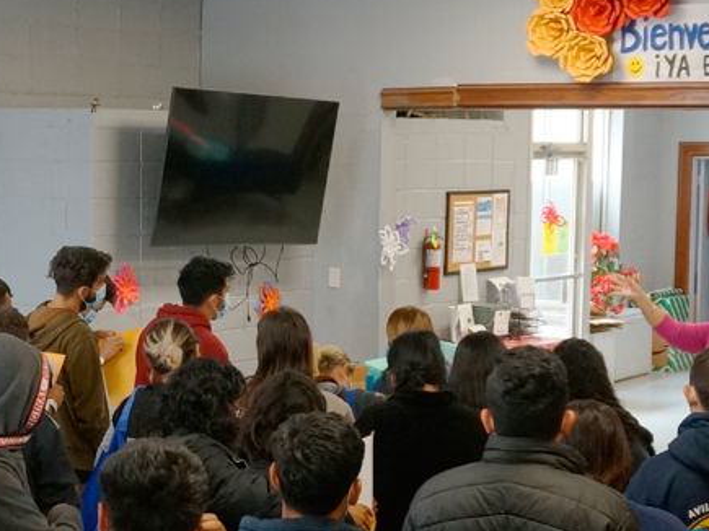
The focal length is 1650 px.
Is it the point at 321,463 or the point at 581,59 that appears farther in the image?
the point at 581,59

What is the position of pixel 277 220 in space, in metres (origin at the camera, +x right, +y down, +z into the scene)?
(-0.44, -0.25, 9.43)

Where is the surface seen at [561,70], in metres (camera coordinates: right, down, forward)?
(1.05, -0.99, 8.71)

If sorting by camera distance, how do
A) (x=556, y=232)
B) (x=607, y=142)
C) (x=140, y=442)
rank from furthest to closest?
(x=607, y=142), (x=556, y=232), (x=140, y=442)

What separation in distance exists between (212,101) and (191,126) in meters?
0.21

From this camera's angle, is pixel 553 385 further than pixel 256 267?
No

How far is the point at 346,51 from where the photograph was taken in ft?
31.4

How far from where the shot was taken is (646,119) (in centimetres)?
1660

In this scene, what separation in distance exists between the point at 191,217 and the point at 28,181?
3.03 ft

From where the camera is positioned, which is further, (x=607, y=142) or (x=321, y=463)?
(x=607, y=142)

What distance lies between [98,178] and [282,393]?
4845mm

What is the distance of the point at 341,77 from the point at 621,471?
619 cm

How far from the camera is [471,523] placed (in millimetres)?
3235

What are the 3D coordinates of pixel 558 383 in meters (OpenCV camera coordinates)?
(0.40, 0.23, 3.27)

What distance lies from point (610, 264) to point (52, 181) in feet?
21.2

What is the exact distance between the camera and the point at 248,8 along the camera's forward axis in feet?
32.5

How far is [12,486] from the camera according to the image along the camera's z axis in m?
3.56

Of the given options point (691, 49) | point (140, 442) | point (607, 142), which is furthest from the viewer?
point (607, 142)

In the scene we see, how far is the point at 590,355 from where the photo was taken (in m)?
4.39

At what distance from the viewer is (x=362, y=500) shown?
175 inches

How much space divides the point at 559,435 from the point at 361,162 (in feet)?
20.7

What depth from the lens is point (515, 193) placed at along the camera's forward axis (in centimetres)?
1147

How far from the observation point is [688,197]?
17.2 metres
